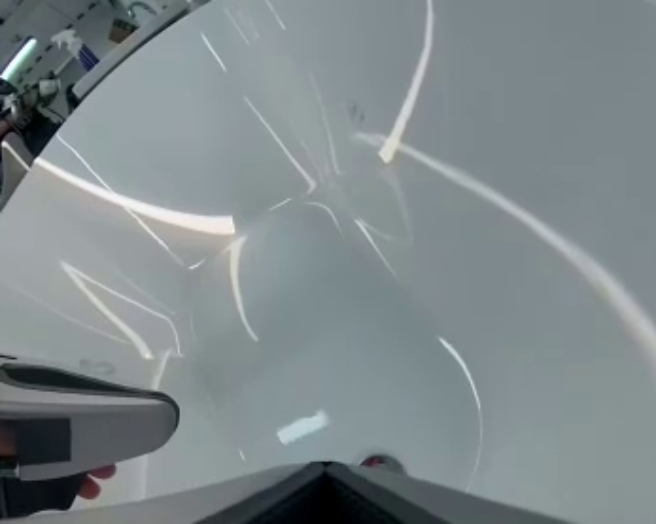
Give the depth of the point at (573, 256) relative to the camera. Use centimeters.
15.0 cm

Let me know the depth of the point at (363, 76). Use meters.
0.294 m

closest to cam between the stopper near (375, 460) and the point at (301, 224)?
the stopper near (375, 460)

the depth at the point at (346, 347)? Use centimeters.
39.0 cm

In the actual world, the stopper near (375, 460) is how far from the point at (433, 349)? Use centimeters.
14.9 cm

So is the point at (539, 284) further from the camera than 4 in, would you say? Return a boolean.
true

